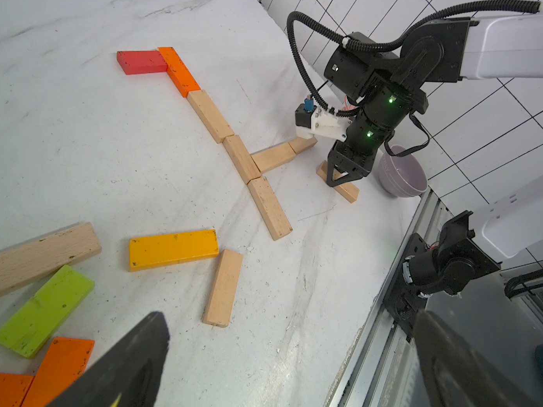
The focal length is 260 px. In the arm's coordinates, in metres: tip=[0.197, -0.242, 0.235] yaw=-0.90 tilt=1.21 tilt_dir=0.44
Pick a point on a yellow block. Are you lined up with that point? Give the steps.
Yellow block: at (164, 250)
Spot straight below the gripper: (162, 369)
Error right in the picture ≈ -0.027 m
Error up in the picture ≈ 0.096 m
Picture right, in the arm's axes = (cos(yaw), sin(yaw)) = (cos(-0.90), sin(-0.90)) = (0.622, -0.783)
Picture up, in the arm's axes = (-sin(yaw), cos(yaw)) = (0.783, 0.622)
Move = error right × picture right + error up × picture up = -0.027 × (0.622, -0.783) + 0.096 × (0.783, 0.622) = (0.058, 0.081) m
New position = tip + move = (0.197, -0.242) + (0.058, 0.081) = (0.255, -0.161) m
Distance to move = √(0.058² + 0.081²) = 0.100 m
Lined up (within 0.02 m)? 0.100 ≥ 0.02, so no
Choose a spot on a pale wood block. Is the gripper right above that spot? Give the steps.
Pale wood block: at (218, 310)
Spot straight below the gripper: (162, 369)
Error right in the picture ≈ 0.041 m
Error up in the picture ≈ 0.050 m
Picture right, in the arm's axes = (cos(yaw), sin(yaw)) = (cos(-0.90), sin(-0.90)) = (0.622, -0.783)
Picture up, in the arm's axes = (-sin(yaw), cos(yaw)) = (0.783, 0.622)
Move = error right × picture right + error up × picture up = 0.041 × (0.622, -0.783) + 0.050 × (0.783, 0.622) = (0.065, -0.001) m
New position = tip + move = (0.197, -0.242) + (0.065, -0.001) = (0.262, -0.243) m
Distance to move = √(0.065² + (-0.001)²) = 0.065 m
Lined up (within 0.02 m)? 0.065 ≥ 0.02, so no
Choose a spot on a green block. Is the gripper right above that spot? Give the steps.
Green block: at (23, 334)
Spot straight below the gripper: (162, 369)
Error right in the picture ≈ -0.108 m
Error up in the picture ≈ 0.017 m
Picture right, in the arm's axes = (cos(yaw), sin(yaw)) = (cos(-0.90), sin(-0.90)) = (0.622, -0.783)
Picture up, in the arm's axes = (-sin(yaw), cos(yaw)) = (0.783, 0.622)
Move = error right × picture right + error up × picture up = -0.108 × (0.622, -0.783) + 0.017 × (0.783, 0.622) = (-0.054, 0.095) m
New position = tip + move = (0.197, -0.242) + (-0.054, 0.095) = (0.143, -0.147) m
Distance to move = √((-0.054)² + 0.095²) = 0.109 m
Lined up (within 0.02 m)? 0.109 ≥ 0.02, so no
